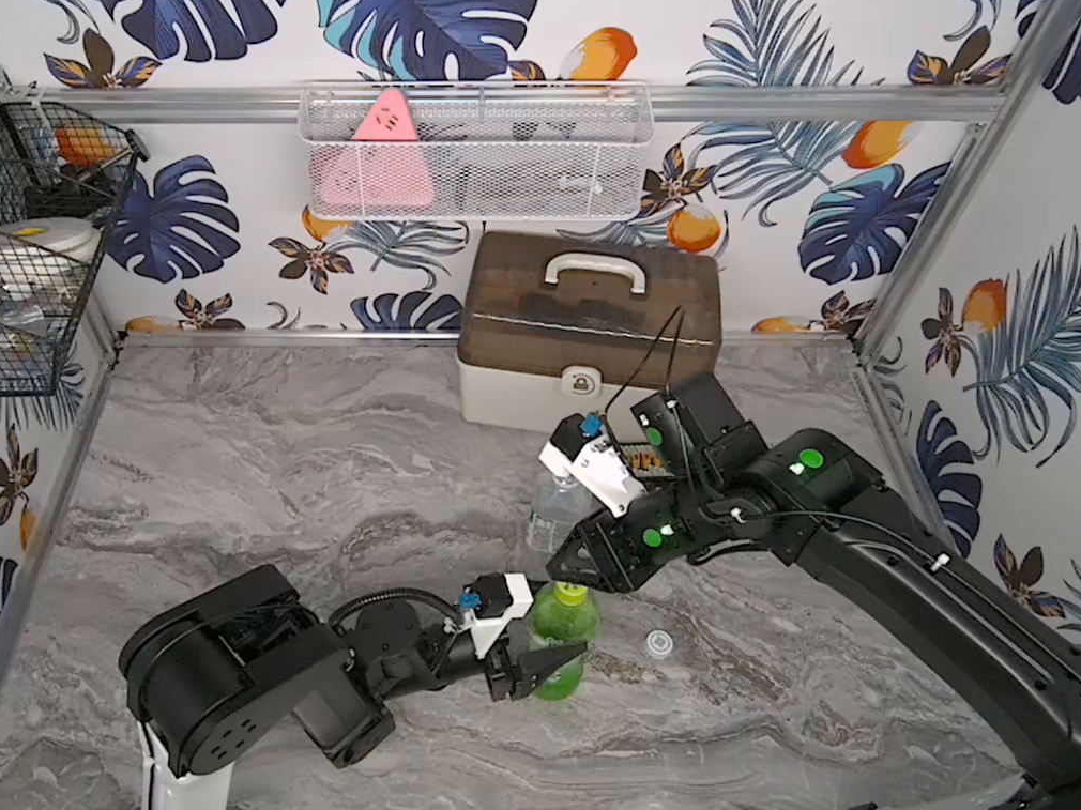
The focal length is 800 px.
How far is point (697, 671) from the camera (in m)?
0.910
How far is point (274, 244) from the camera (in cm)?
115.0
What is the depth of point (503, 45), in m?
0.918
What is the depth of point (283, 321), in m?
1.273
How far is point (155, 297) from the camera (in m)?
1.223
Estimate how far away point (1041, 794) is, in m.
0.444
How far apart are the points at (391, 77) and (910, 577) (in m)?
0.773
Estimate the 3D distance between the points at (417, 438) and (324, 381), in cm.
17.8
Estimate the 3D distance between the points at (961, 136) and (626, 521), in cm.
75.8
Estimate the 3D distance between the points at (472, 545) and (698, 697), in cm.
31.7
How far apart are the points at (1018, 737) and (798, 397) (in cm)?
74.3
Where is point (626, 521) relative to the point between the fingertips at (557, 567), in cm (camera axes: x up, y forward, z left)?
5.3, -8.6, -4.5
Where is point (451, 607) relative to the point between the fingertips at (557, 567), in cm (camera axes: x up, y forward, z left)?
-2.6, -4.5, 9.8
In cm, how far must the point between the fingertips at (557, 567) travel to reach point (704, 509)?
20.8
